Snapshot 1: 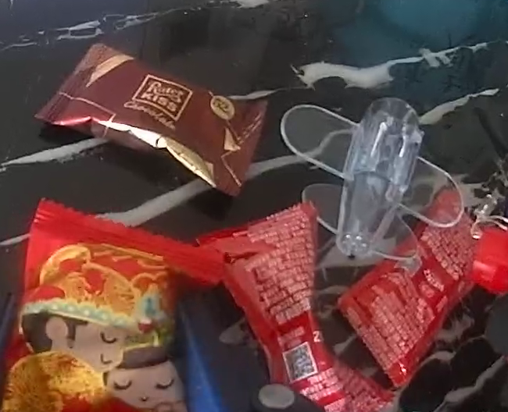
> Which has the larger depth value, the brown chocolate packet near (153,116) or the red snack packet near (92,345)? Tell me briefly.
The brown chocolate packet, I'd say.
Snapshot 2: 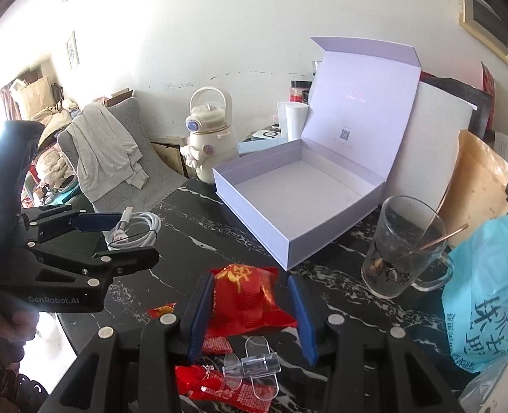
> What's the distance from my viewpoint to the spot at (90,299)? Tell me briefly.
Looks like 8.3 centimetres.
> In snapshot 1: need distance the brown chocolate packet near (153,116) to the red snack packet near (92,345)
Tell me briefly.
About 7.7 centimetres, straight-line.
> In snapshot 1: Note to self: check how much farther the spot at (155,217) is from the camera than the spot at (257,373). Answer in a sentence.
The spot at (155,217) sits 5.3 centimetres further back.
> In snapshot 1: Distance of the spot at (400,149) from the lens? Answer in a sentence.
I'd say 16.0 centimetres.
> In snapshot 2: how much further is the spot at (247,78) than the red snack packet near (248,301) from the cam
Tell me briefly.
Looks like 53.4 centimetres.
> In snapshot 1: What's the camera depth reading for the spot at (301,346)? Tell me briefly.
12.5 centimetres from the camera.
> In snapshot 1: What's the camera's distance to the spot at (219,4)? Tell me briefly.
About 20.3 centimetres from the camera.
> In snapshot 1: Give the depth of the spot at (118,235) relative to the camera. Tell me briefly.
Estimated at 11.4 centimetres.
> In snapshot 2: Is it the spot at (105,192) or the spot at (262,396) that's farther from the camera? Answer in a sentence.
The farther one is the spot at (105,192).
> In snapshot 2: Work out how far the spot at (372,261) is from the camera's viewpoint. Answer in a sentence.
That's 21.4 centimetres.
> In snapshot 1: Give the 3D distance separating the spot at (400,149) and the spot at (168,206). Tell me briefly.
approx 8.1 centimetres
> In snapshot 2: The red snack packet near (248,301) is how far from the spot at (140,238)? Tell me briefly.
Around 11.6 centimetres, point to point.
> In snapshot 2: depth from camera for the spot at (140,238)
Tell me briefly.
Somewhere near 16.5 centimetres.
